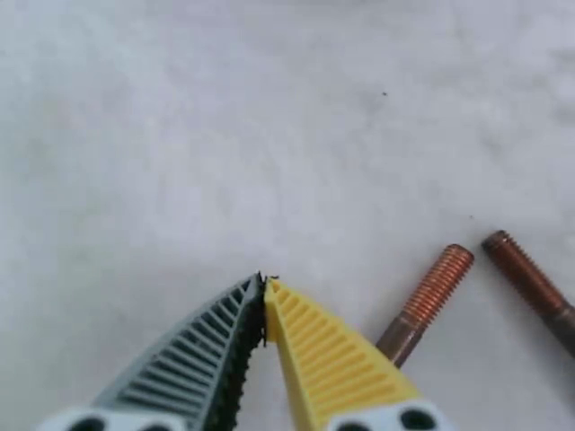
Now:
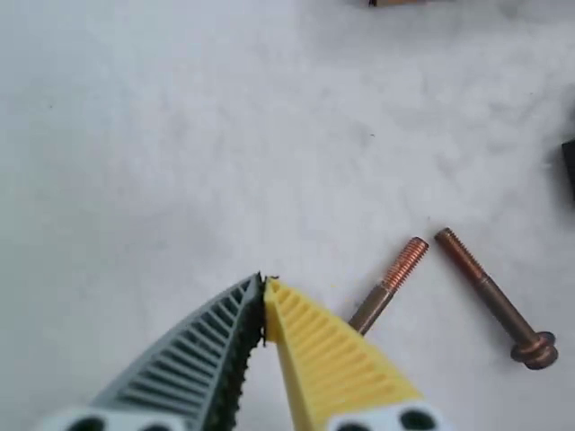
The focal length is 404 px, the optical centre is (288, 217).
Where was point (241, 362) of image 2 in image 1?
on the gripper
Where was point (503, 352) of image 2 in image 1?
out of view
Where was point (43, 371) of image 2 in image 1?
out of view
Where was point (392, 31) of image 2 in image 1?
out of view
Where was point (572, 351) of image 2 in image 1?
out of view
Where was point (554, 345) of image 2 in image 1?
out of view
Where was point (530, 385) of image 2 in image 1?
out of view
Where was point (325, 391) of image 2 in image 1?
moved
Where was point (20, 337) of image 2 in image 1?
out of view
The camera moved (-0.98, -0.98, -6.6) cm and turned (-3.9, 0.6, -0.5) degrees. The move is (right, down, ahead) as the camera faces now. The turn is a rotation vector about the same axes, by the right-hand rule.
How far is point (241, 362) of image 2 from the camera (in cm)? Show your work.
Same point in image 1: it moves with the camera, so can't triangulate
Depth by eye ≈ 9.8 cm
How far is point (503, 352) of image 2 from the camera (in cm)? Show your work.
Same point in image 1: out of view, so can't triangulate
Depth by eye ≈ 19.9 cm
